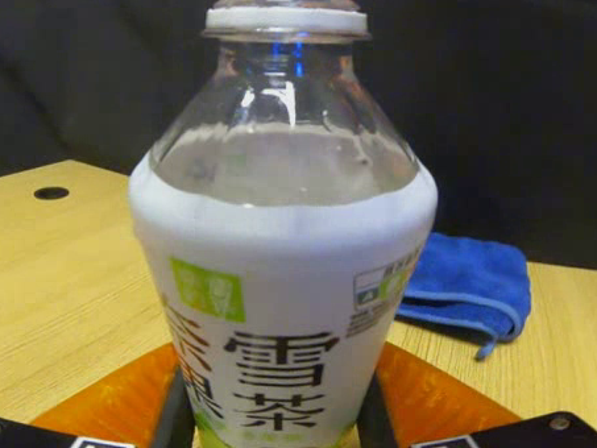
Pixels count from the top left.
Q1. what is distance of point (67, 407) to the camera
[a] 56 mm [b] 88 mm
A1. [b]

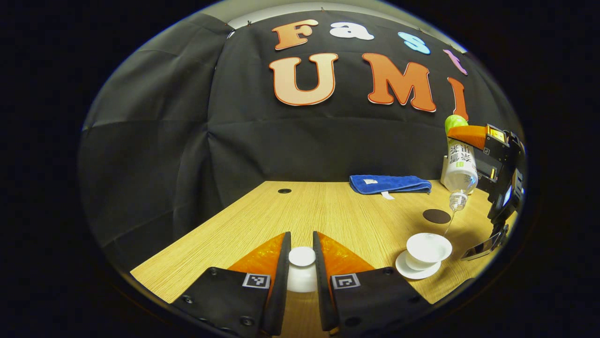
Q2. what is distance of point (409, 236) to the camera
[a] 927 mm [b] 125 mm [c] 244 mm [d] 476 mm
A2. [c]

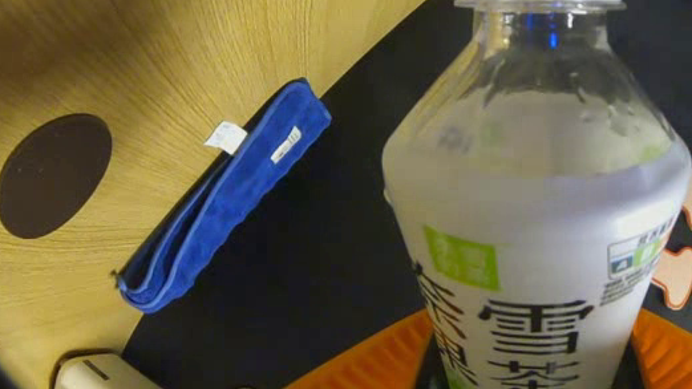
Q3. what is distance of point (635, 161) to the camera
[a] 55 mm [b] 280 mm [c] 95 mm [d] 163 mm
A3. [a]

